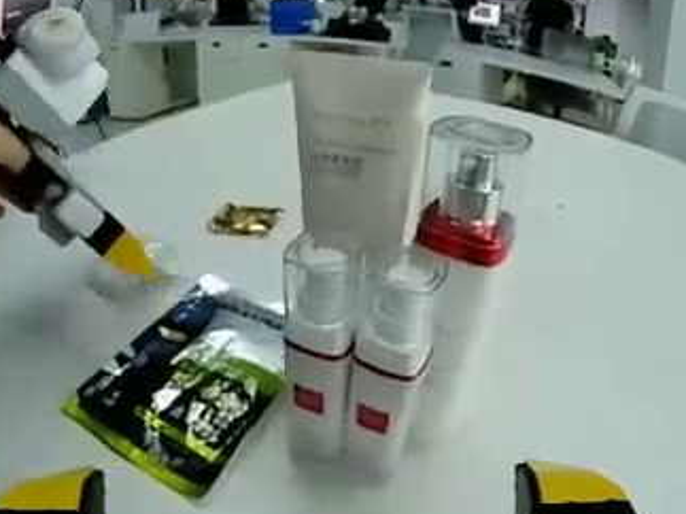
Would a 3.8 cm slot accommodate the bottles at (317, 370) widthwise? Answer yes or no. Yes.
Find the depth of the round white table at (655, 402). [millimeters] I'd say 240 mm.
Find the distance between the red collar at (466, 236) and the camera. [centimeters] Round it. It's 17 cm away.
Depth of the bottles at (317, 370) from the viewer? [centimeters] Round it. Depth: 18 cm.
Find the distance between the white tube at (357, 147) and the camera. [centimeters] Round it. The white tube at (357, 147) sits about 18 cm away.
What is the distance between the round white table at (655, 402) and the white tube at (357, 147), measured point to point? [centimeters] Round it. Just about 27 cm.
